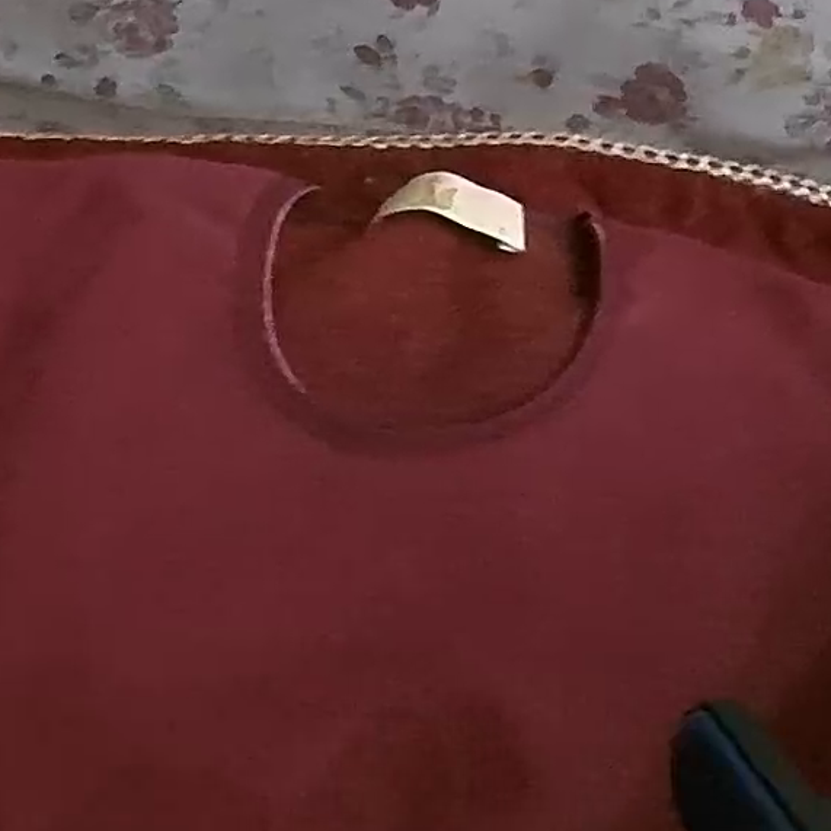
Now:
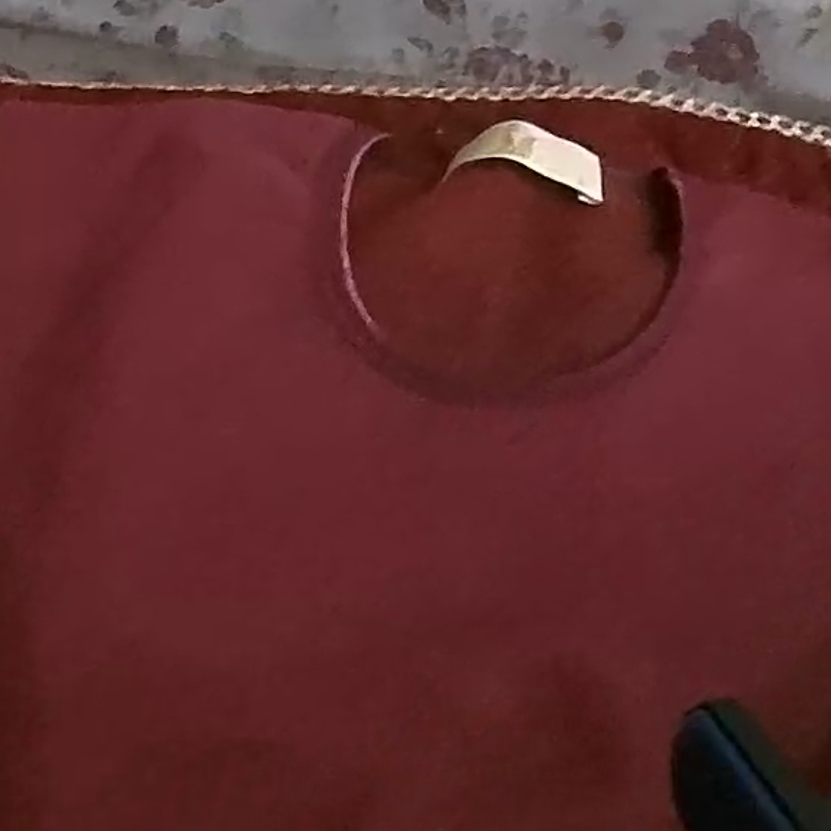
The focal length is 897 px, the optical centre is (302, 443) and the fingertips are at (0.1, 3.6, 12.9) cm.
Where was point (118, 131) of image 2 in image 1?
[55, 182]
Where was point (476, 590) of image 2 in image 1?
[395, 626]
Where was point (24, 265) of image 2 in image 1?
out of view
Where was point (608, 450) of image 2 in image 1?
[526, 490]
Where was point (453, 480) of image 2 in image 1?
[370, 524]
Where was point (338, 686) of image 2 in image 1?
[262, 715]
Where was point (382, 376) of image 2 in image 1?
[304, 422]
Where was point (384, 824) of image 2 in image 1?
out of view
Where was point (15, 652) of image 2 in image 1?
out of view
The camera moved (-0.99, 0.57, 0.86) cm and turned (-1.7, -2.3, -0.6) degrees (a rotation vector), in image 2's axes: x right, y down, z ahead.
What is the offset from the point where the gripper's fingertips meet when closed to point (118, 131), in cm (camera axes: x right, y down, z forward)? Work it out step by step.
In image 1: (55, 182)
Lens distortion: too large to triangulate
Depth ≈ 25.0 cm
Right of the camera ≈ -5.5 cm
Down from the camera ≈ -9.2 cm
Offset = (right, down, depth) − fingertips = (-5.5, -9.2, 25.0) − (0.1, 3.6, 12.9) = (-5.6, -12.8, 12.1) cm
Would closing now pinch that exact spot? no
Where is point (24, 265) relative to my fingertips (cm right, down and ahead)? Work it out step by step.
In image 1: out of view, so can't triangulate
Depth ≈ 21.6 cm
Right of the camera ≈ -7.1 cm
Down from the camera ≈ -4.5 cm
Offset = (right, down, depth) − fingertips = (-7.1, -4.5, 21.6) − (0.1, 3.6, 12.9) = (-7.2, -8.1, 8.7) cm
Would closing now pinch that exact spot? no
